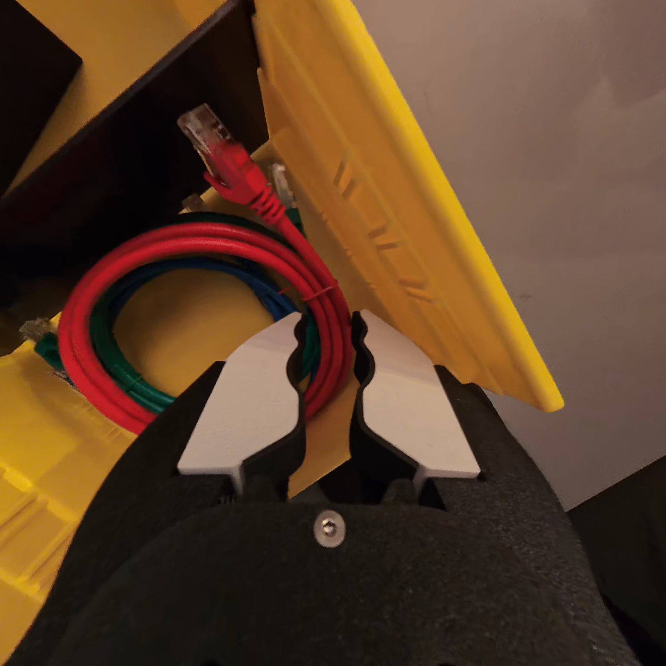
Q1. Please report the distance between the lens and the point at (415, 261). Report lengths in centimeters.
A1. around 9.2 cm

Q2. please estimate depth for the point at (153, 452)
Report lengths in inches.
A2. around 2.6 in

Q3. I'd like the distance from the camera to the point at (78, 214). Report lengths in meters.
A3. around 0.097 m

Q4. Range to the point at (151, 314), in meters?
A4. around 0.162 m

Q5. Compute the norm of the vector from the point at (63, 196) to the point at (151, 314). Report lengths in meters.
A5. around 0.085 m

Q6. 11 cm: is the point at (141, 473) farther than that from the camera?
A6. nope

